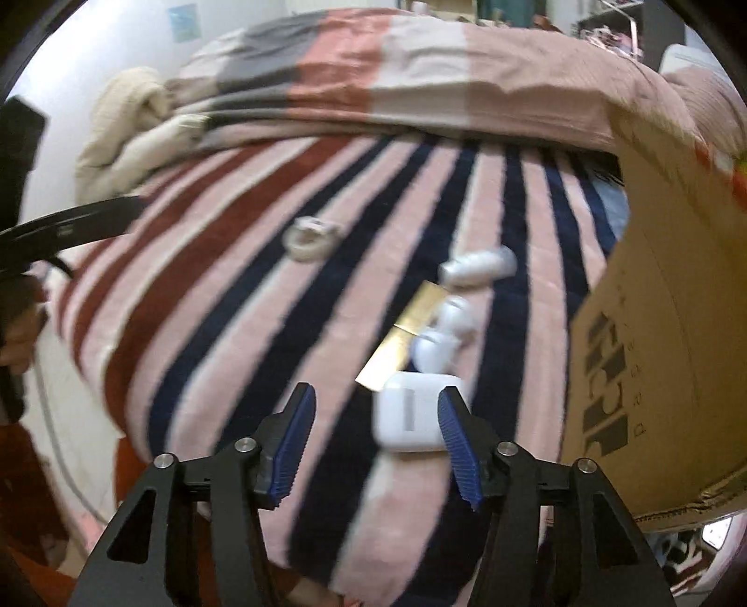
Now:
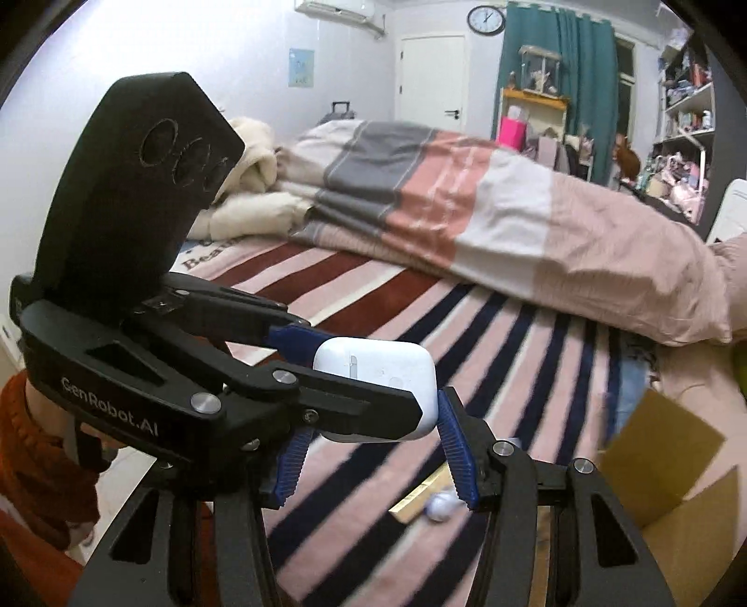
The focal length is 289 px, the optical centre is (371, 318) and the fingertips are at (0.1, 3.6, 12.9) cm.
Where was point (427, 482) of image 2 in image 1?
[401, 323]
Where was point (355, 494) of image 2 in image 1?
[306, 373]
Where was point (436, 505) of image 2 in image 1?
[421, 352]
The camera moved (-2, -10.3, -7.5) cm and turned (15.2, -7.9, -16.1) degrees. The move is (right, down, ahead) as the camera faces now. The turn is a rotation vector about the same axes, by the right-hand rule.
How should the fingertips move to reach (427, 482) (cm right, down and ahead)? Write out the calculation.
In image 1: (401, 323)
Lens distortion: too large to triangulate
Depth by eye ≈ 25.1 cm
Right of the camera ≈ 5.6 cm
Down from the camera ≈ 16.4 cm
Offset = (right, down, depth) - fingertips = (5.6, 16.4, 25.1) - (0.1, 3.6, 12.9) = (5.5, 12.8, 12.2) cm
Between the fingers? no
